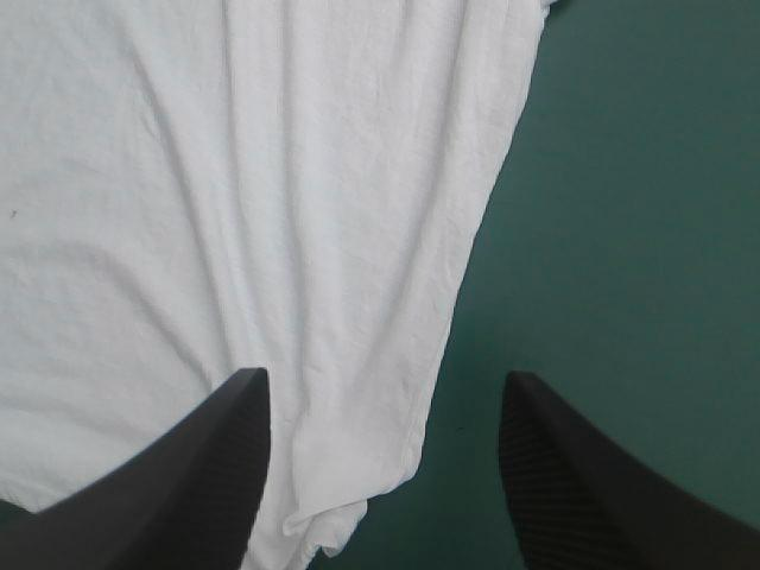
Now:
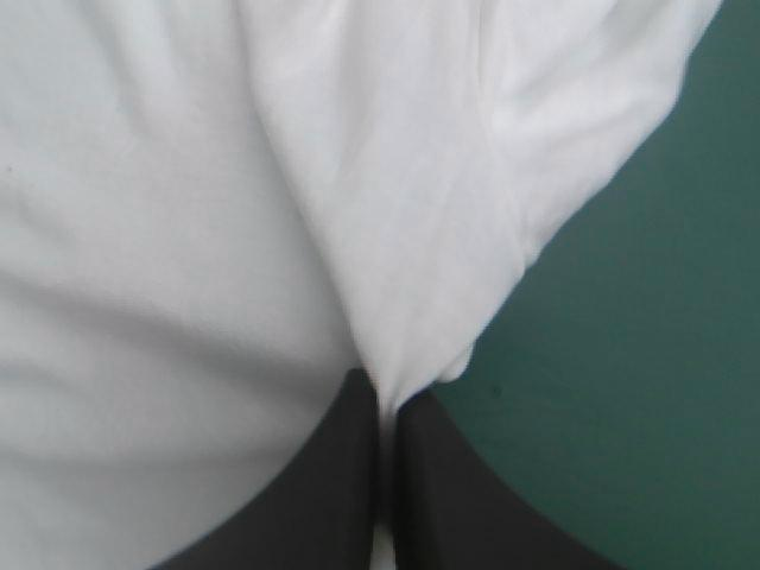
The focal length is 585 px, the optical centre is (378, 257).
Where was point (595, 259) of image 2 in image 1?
[607, 24]
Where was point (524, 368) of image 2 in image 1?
[559, 100]
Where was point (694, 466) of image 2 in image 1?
[683, 164]
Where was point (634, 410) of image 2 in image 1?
[638, 126]
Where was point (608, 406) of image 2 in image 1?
[619, 124]
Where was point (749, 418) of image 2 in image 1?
[723, 129]
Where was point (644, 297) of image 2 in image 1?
[642, 48]
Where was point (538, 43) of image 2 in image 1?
out of view
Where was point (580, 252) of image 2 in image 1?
[596, 20]
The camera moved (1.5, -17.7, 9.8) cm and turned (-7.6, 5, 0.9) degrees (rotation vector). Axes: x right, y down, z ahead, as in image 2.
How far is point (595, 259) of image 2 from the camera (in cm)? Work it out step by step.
In image 1: (607, 24)
Lens distortion: small
Without the rotation = (607, 24) rotated by (7.6, -5, -0.9) degrees = (558, -66)
Shift in y = -66 - 259 = -325 px
Pixels from centre = -66 - 257 = -323 px
Depth = (focal length · move down - pixels from centre · move ahead) / shift = (585 · (-17.7) - (-323) · 9.8) / (-325) = (-10354.5 - (-3165.4)) / (-325) = -7189.1 / (-325) = 22.1 cm
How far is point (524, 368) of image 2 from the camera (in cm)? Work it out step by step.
In image 1: (559, 100)
Lens distortion: small
Without the rotation = (559, 100) rotated by (7.6, -5, -0.9) degrees = (508, 15)
Shift in y = 15 - 368 = -353 px
Pixels from centre = 15 - 257 = -242 px
Depth = (focal length · move down - pixels from centre · move ahead) / shift = (585 · (-17.7) - (-242) · 9.8) / (-353) = (-10354.5 - (-2371.6)) / (-353) = -7982.9 / (-353) = 22.6 cm
